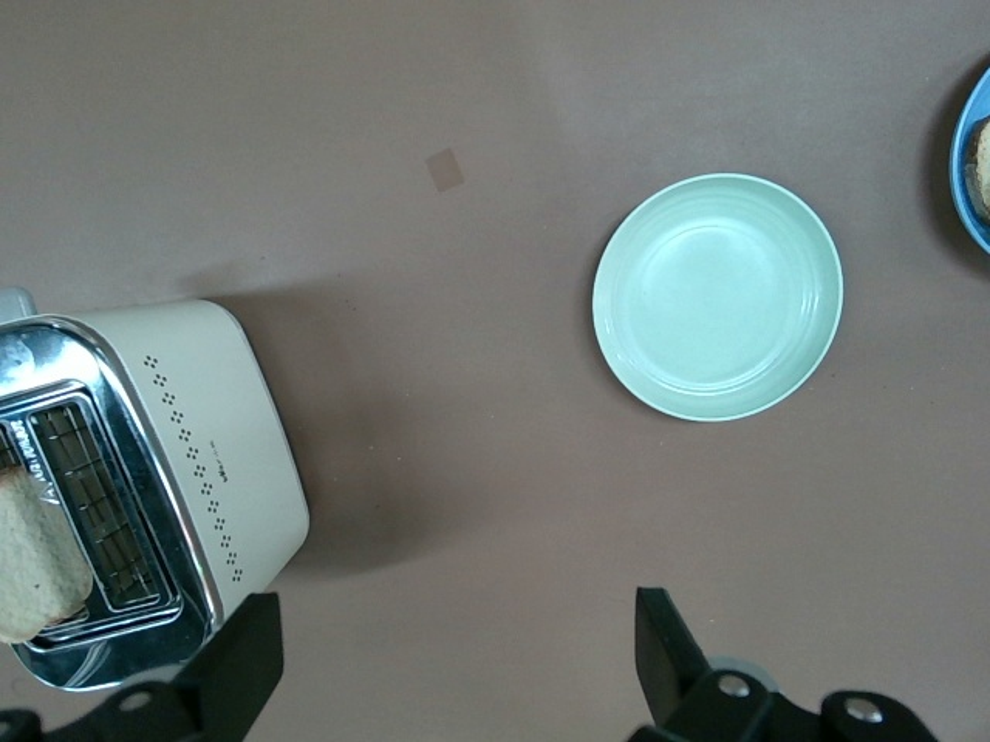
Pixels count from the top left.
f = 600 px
Nudging the toaster seen at 139,410 sideways with fingers on its left side in the camera's view: away from the gripper or toward the gripper? toward the gripper
Nudging the toaster seen at 139,410 so it sits nearer the image's vertical centre line means moving it which way, right or left? right
